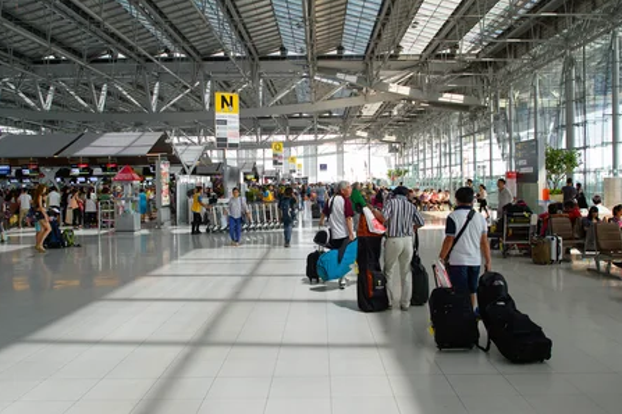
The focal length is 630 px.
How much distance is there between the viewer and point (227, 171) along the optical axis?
2791 centimetres

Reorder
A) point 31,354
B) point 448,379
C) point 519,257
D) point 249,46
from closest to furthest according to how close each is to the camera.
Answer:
point 448,379 → point 31,354 → point 519,257 → point 249,46

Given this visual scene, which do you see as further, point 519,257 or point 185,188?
point 185,188

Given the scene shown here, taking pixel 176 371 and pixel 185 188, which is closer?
pixel 176 371

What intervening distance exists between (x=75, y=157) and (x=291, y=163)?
3164 cm

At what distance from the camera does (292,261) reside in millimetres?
13548

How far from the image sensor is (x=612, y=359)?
18.6 feet

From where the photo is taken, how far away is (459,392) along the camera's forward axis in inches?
190

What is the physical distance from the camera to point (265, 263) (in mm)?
13361

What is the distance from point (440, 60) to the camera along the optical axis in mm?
33692

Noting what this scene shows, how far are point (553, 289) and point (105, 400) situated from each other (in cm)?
704

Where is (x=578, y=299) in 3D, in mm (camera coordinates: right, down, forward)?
(3704, 1281, 8679)

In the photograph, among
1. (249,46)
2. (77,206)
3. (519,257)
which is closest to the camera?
(519,257)

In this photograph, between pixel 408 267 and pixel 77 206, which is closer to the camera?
pixel 408 267

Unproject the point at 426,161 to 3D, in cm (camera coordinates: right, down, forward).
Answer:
(1187, -466, 6414)

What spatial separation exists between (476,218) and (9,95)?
4414 centimetres

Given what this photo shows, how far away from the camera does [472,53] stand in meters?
30.6

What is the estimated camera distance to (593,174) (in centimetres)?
2462

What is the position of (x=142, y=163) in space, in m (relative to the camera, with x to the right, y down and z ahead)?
(-6.82, -1.78, 25.44)

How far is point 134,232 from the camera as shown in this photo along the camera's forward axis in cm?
2318

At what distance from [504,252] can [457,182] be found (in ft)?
113

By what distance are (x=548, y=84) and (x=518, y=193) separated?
1236 centimetres

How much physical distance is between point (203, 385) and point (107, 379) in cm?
88
